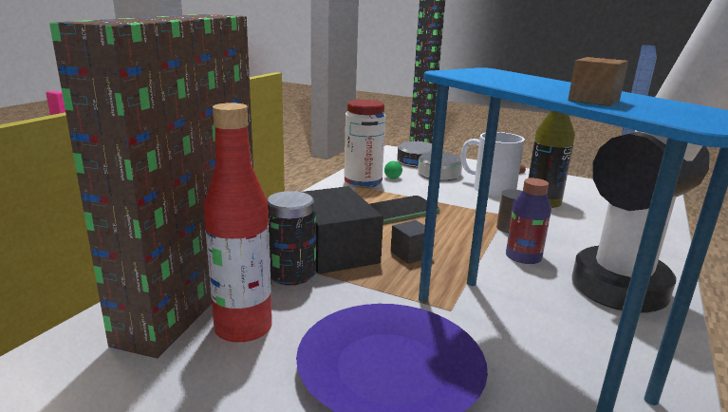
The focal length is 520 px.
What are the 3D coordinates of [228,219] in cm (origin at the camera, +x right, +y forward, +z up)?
(-12.3, 46.9, -1.2)

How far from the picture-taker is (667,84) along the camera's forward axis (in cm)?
53.3

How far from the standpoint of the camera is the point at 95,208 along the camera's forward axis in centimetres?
44.4

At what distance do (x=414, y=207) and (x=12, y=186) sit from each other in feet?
1.991

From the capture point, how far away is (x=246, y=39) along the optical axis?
1.897 feet

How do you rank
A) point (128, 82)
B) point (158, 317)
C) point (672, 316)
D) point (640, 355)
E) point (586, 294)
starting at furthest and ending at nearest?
point (586, 294)
point (640, 355)
point (158, 317)
point (672, 316)
point (128, 82)

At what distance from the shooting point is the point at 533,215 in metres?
0.673

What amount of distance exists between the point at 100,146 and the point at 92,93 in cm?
4.3

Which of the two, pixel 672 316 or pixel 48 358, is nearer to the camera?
pixel 672 316

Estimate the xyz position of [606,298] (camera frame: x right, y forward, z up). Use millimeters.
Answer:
(276, 603, -106)

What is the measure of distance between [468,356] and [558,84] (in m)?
0.264

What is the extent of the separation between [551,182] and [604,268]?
27.5 cm

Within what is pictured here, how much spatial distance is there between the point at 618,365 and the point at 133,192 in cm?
40.5

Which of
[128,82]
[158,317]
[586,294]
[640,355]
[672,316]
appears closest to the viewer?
[128,82]

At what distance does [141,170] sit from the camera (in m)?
0.432

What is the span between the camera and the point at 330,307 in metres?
0.585

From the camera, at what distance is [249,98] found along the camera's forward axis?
60.3cm

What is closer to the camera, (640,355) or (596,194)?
(640,355)

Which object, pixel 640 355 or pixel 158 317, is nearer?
pixel 158 317

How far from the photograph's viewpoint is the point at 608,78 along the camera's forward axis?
14.91 inches

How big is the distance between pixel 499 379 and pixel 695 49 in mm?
362

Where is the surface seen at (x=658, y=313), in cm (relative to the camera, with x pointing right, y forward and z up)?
(33.3, 60.0, -12.2)

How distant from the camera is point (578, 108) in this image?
38.2 centimetres
